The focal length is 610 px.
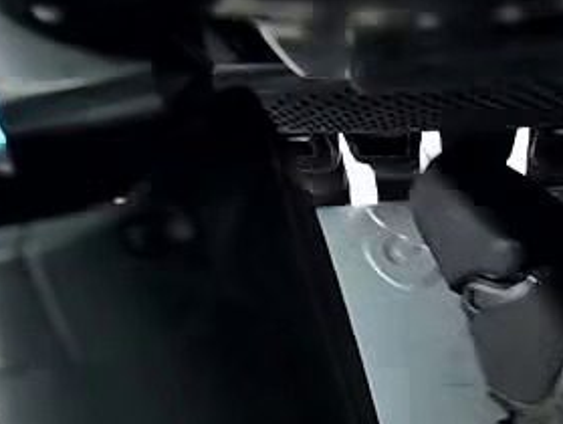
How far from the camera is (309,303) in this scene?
6.4cm

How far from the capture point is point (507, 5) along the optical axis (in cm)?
4.9

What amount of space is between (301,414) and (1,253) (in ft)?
0.098

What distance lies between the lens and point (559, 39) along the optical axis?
0.051 m

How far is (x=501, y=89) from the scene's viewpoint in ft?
0.222

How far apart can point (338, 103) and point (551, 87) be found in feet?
0.084

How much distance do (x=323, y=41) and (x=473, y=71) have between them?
1.4 centimetres

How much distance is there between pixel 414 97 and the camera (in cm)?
7.2

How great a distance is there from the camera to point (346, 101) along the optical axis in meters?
0.077

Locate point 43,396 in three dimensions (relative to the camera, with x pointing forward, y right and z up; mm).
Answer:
(57, -20, -16)

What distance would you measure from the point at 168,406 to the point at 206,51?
3.2 centimetres

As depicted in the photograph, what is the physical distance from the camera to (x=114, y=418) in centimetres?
5.7

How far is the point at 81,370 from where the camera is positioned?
5.6 centimetres

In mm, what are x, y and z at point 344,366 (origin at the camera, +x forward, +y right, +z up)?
(69, 7, -18)

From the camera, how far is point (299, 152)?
0.119m

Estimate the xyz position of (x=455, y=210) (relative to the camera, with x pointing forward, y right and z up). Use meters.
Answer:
(0.087, 0.025, 0.000)

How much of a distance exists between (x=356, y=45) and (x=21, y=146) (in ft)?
0.098

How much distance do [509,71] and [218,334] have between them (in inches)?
1.41
